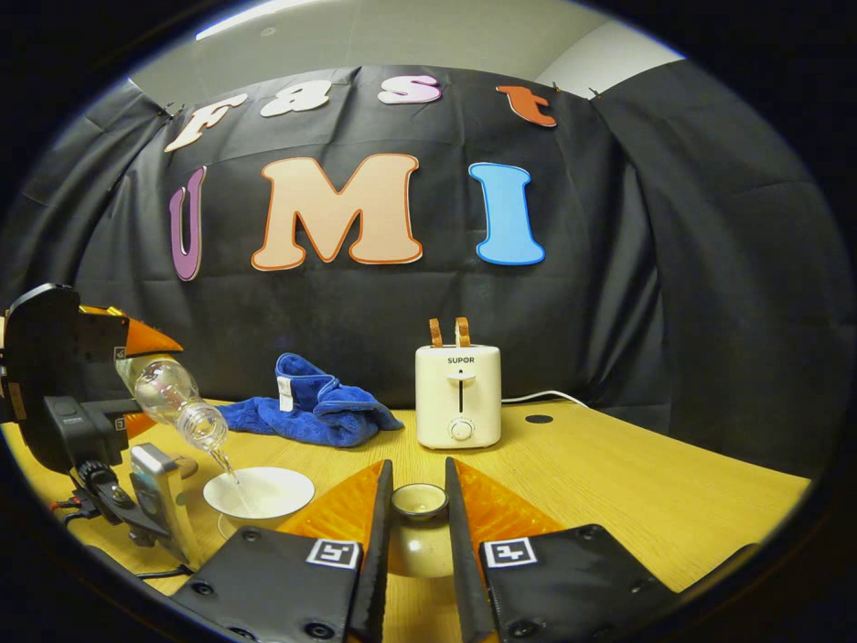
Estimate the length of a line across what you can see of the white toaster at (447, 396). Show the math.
Actual size ≈ 12.7 cm
Opposite edges: (415, 396), (500, 396)
Size in the image = 500 − 415 = 85 px
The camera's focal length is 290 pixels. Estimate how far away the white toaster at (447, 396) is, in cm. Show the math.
Distance = focal length × actual size / size in the image = 290 × 12.7 / 85 = 43.3 cm
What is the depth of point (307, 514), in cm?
8.6
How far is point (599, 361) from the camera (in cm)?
63.9
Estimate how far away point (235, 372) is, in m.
0.628
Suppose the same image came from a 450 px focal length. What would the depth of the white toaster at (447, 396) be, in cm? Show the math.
Distance = focal length × actual size / size in the image = 450 × 12.7 / 85 = 67.2 cm
